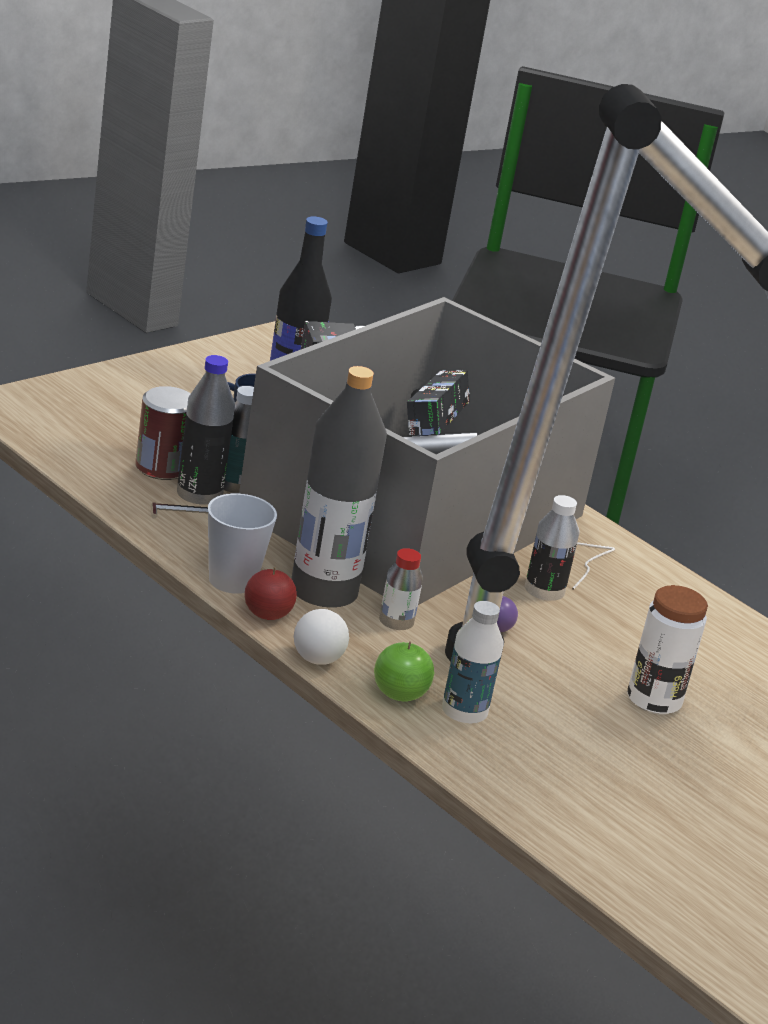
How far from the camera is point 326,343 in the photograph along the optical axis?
2673 mm

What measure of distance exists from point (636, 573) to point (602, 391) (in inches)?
9.90

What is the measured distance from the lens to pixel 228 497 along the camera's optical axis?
2519 mm

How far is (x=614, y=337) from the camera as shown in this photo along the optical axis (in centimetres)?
390.3

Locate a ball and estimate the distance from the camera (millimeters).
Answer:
(321, 636), 2366 millimeters

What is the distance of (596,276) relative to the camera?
220.9cm

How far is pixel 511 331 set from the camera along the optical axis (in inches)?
110.35

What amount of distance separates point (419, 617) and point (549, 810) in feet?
1.276

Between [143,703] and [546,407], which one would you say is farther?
[143,703]

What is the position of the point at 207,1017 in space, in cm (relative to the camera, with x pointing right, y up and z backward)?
(-24.7, -70.6, -279.3)

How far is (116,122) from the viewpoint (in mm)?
4532

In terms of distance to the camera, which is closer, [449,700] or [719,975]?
[719,975]

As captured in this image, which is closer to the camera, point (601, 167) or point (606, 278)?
point (601, 167)

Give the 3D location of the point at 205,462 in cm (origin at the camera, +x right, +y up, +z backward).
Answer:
(-23.8, 6.6, -266.0)

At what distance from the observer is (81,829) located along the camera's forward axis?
3096 mm

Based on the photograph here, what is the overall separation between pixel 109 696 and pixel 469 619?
45.15 inches

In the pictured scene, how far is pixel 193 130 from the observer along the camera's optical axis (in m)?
4.452

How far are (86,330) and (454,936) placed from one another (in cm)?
207.3
